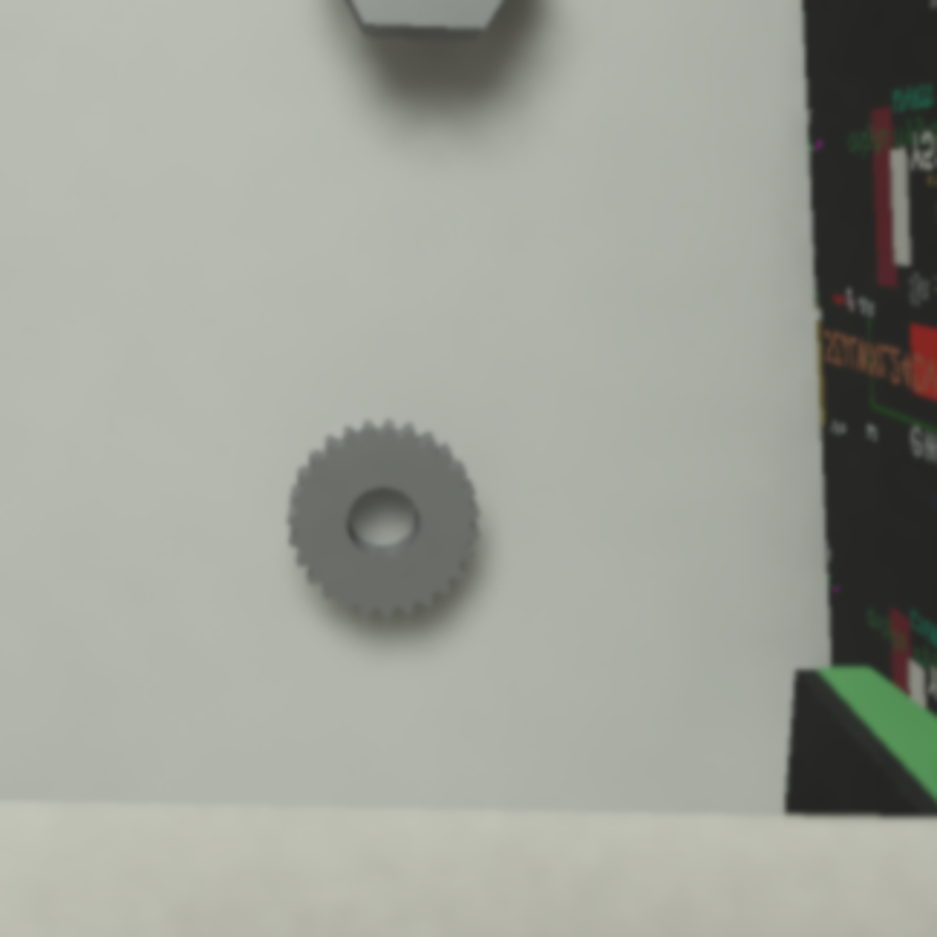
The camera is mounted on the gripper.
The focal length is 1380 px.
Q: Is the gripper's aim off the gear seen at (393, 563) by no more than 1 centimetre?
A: no
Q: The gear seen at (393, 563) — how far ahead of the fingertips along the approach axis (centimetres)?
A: 9.9
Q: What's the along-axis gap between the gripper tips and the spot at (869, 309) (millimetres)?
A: 84
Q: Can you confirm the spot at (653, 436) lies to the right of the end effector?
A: yes
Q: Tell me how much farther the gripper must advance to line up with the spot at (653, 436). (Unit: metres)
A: 0.109
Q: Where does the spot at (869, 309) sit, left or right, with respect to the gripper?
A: right
